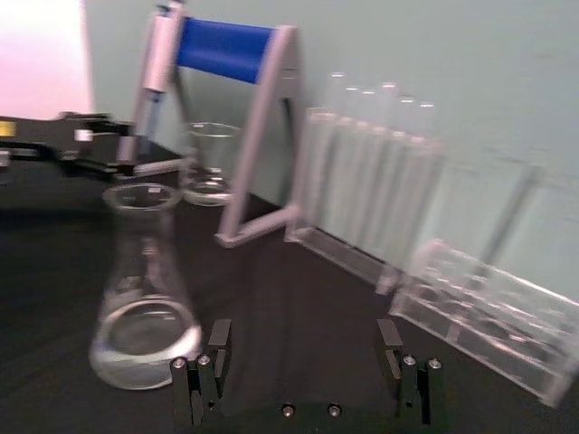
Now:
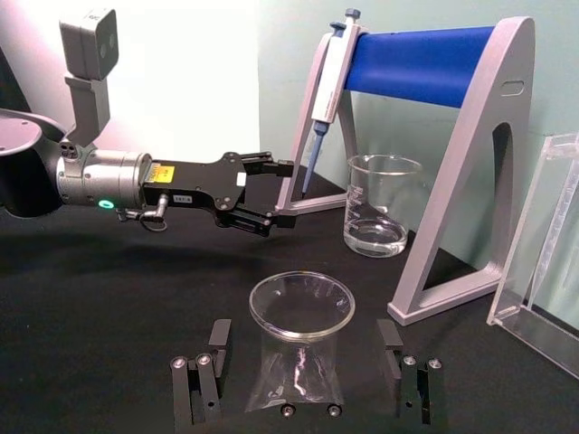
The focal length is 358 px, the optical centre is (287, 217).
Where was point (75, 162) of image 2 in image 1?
out of view
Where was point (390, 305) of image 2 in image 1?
[216, 235]
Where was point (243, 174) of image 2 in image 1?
[83, 132]
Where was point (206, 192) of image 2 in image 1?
[49, 145]
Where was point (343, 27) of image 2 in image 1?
[168, 9]
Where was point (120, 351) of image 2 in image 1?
out of view
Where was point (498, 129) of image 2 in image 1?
[285, 102]
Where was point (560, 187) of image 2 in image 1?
[321, 142]
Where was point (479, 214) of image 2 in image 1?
[284, 168]
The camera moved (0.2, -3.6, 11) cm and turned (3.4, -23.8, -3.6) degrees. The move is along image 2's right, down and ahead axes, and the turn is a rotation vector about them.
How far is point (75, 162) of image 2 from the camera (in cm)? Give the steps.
Same point in image 1: out of view, so can't triangulate
Estimated depth ~ 32.1 cm
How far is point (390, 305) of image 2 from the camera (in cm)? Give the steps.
Same point in image 1: (216, 235)
Lens distortion: small
Without the rotation = (216, 235) rotated by (-3.4, 23.8, 3.6) degrees = (365, 257)
Shift in y = 257 - 305 = -48 px
Pixels from centre = 257 - 217 = 40 px
Depth = (focal length * move down - pixels from centre * move ahead) / shift = (358 * (-3.6) - 40 * 11) / (-48) = (-1288.8 - 440) / (-48) = -1728.8 / (-48) = 36.0 cm
